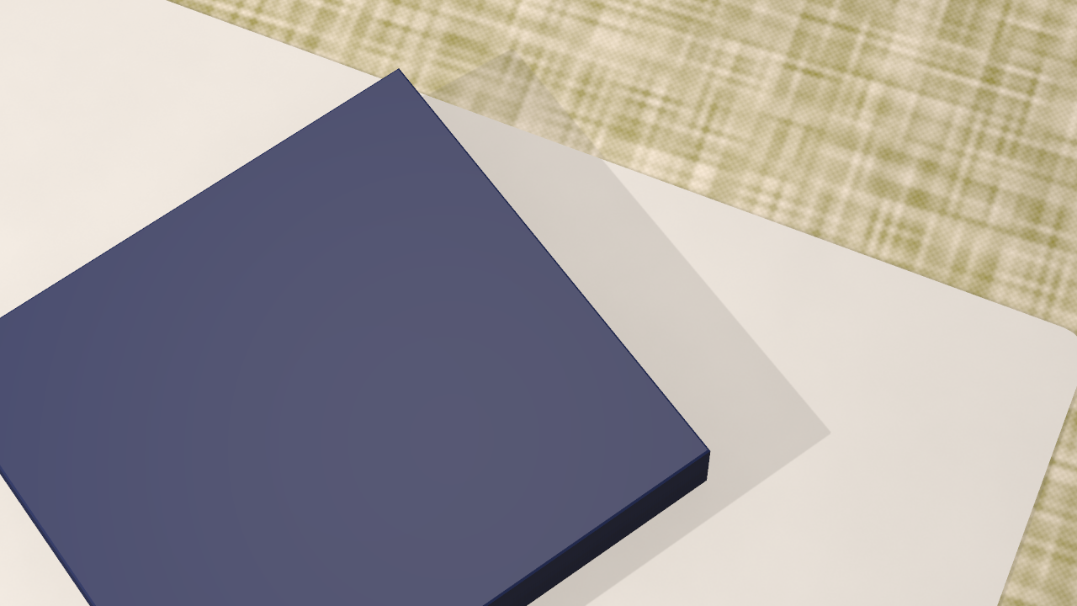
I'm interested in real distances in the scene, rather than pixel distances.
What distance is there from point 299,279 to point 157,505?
10.3 centimetres

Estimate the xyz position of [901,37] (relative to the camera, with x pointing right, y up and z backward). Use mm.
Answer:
(149, 109, -1048)

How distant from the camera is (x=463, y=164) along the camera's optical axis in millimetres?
988

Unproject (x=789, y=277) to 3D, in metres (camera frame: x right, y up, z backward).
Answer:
(0.099, 0.010, -1.001)

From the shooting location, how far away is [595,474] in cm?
93.3

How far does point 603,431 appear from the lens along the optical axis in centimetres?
94.0

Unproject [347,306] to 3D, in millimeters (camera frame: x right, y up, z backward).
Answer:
(-72, -1, -963)

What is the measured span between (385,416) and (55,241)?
0.166m

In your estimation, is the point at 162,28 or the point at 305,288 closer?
the point at 305,288

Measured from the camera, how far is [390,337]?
0.957 meters

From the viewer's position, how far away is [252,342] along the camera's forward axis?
957 mm

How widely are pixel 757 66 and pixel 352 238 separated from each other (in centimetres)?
18.9

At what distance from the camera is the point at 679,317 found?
994mm

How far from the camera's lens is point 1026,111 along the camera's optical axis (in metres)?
1.032

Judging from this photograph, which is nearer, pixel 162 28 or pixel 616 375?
pixel 616 375

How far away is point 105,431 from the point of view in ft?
3.094

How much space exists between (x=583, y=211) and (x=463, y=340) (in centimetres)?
9.0

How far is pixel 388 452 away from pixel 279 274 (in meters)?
0.085

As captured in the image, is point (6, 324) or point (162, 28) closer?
point (6, 324)

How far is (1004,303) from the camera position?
0.996 m

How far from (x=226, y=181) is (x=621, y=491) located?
0.199 m
